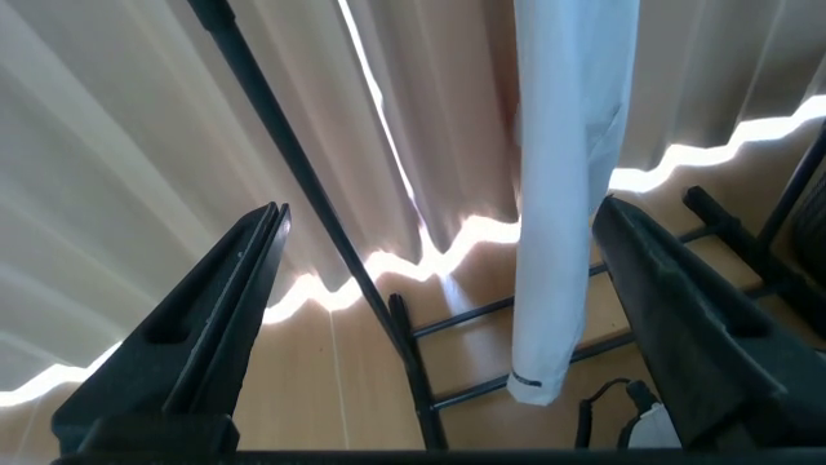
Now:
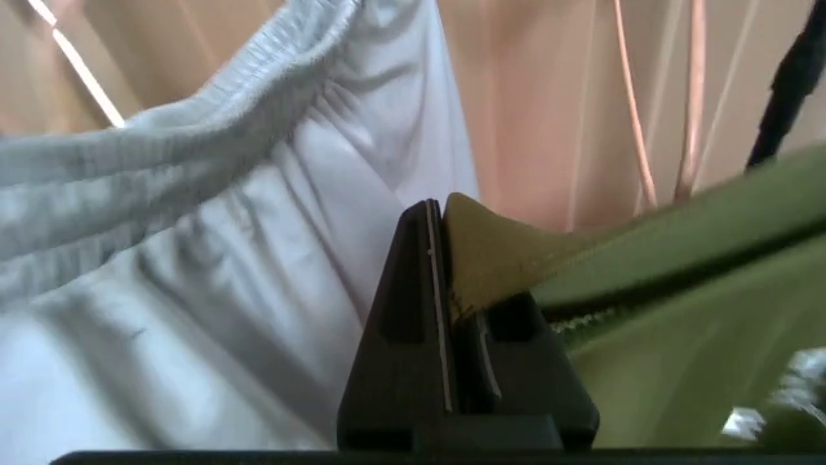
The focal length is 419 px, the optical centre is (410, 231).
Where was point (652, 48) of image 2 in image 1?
out of view
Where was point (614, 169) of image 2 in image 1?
out of view
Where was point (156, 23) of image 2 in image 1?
out of view
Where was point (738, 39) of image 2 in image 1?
out of view
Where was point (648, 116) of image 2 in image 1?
out of view
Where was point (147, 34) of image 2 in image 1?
out of view
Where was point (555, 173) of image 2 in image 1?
out of view
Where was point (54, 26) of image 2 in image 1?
out of view
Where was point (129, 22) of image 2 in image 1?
out of view
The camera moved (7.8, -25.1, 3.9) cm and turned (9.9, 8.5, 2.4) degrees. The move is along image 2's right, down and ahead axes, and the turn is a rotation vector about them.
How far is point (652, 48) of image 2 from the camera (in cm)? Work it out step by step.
In image 1: out of view, so can't triangulate
Depth ≈ 58.7 cm
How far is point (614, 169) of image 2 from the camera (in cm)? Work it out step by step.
In image 1: out of view, so can't triangulate
Depth ≈ 70.7 cm
